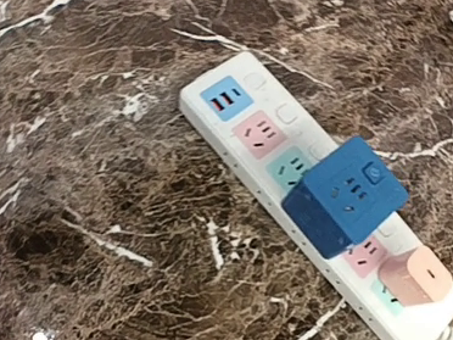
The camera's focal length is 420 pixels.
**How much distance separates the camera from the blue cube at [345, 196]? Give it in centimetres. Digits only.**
27.3

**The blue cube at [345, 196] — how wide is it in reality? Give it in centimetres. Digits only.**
7.8

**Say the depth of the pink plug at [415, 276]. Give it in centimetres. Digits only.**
28.5

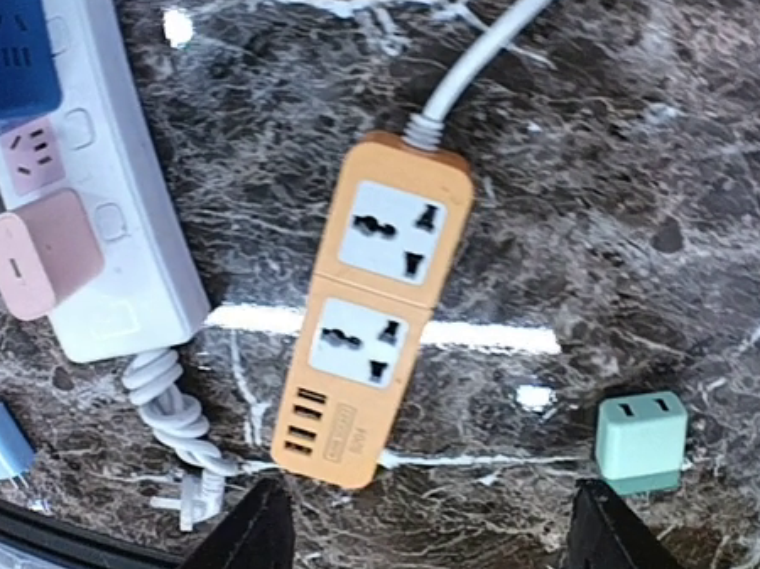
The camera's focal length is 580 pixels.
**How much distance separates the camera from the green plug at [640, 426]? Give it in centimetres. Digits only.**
24.2

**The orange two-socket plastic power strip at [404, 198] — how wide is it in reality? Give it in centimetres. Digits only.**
4.7

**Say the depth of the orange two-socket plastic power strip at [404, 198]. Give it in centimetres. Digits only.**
21.3

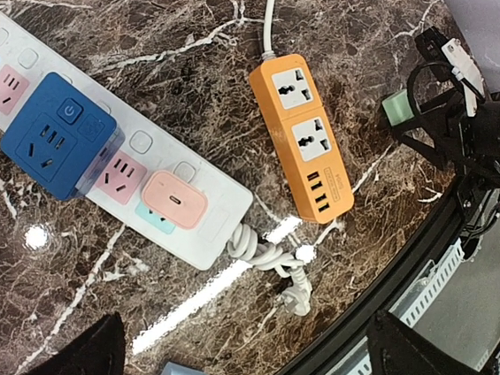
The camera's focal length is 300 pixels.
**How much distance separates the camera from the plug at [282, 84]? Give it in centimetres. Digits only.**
26.2

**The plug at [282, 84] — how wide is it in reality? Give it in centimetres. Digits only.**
5.5

